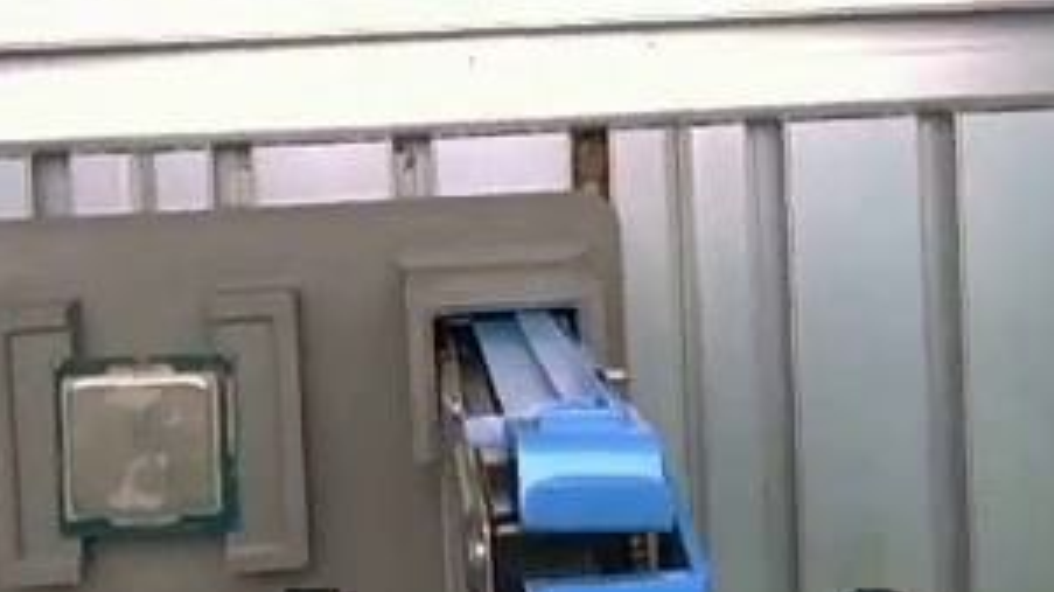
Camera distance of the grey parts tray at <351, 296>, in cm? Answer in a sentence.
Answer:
The estimated depth of the grey parts tray at <351, 296> from the camera is 30.1cm.
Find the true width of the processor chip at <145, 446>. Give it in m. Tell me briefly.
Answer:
Edge to edge, the processor chip at <145, 446> spans 0.035m.
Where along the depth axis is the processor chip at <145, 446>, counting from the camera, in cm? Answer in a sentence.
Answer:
The processor chip at <145, 446> lies at roughly 28.7cm from the camera.
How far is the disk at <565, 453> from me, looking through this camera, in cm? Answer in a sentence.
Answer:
In camera coordinates, the disk at <565, 453> has a depth of 15.4cm.
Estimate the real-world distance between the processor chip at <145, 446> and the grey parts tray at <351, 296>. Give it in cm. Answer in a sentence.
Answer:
The estimated distance from the grey parts tray at <351, 296> to the processor chip at <145, 446> is 5.3cm.
